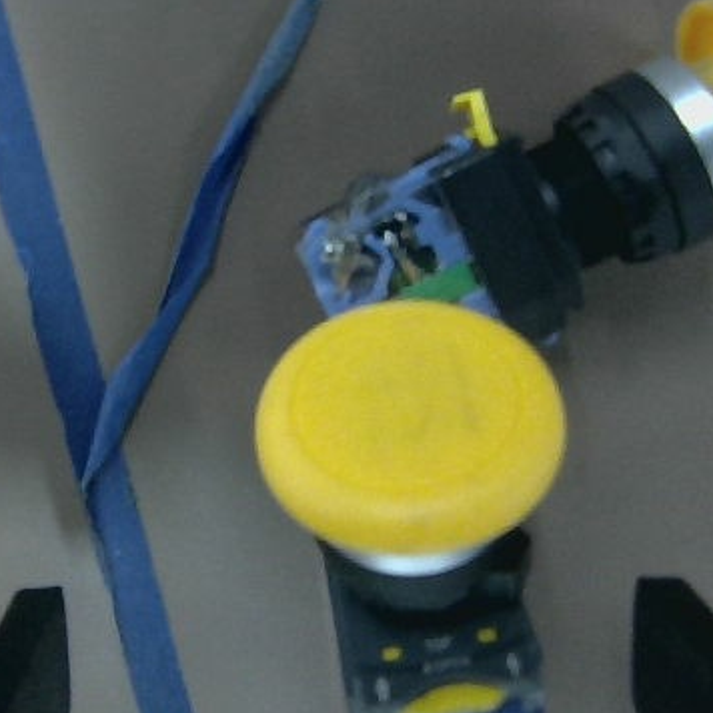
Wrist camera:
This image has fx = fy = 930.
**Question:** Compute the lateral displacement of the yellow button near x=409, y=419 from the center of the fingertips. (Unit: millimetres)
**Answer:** 5 to the right

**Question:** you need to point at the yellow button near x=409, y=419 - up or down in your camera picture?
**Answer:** up

